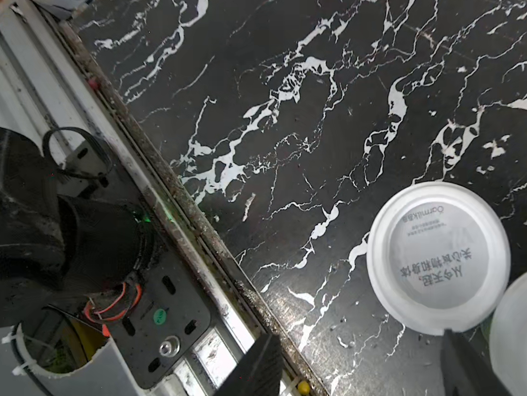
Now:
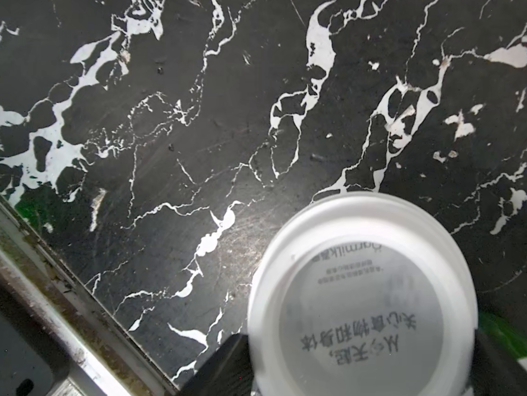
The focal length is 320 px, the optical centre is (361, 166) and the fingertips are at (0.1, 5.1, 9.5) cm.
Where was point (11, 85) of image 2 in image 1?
[207, 131]
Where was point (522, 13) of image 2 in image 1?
out of view
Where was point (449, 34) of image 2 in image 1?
[482, 92]
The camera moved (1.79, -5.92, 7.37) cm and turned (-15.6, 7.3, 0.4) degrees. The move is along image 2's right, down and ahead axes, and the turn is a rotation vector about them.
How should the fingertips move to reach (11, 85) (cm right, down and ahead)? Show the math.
In image 1: (207, 131)
Lens distortion: small
Corrected for the turn = (207, 131) rotated by (15.6, -7.3, -0.4) degrees = (138, 32)
Parallax in x = 138 − 11 = 127 px
Pixels from centre = 138 − 361 = -223 px
Depth = (focal length × move right − pixels from centre × move ahead) ÷ parallax = (320 × 1.79 − (-223) × 7.37) ÷ 127 = (572.8 − (-1643.51)) ÷ 127 = 2216.31 ÷ 127 = 17.5 cm
Right of the camera ≈ -19.2 cm
Down from the camera ≈ -4.1 cm
Offset = (right, down, depth) − fingertips = (-19.2, -4.1, 17.5) − (0.1, 5.1, 9.5) = (-19.3, -9.2, 8.0) cm
If I closed now, would that point be between the fingertips? no
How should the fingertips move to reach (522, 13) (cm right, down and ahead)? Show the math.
In image 1: out of view, so can't triangulate
Depth by eye ≈ 16.7 cm
Right of the camera ≈ 8.4 cm
Down from the camera ≈ -7.5 cm
Offset = (right, down, depth) − fingertips = (8.4, -7.5, 16.7) − (0.1, 5.1, 9.5) = (8.3, -12.6, 7.2) cm
If I closed now, would that point be between the fingertips? no
